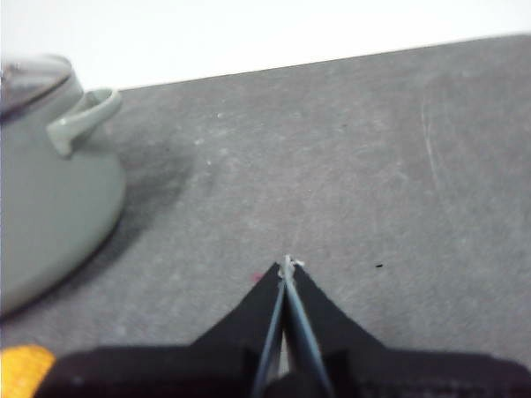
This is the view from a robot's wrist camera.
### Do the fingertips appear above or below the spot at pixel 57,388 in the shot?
Above

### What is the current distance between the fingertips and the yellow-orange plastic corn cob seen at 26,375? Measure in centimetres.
Around 15.6 cm

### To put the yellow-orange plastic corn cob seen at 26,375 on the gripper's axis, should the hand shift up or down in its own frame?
Down

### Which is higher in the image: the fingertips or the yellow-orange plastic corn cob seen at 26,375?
The fingertips

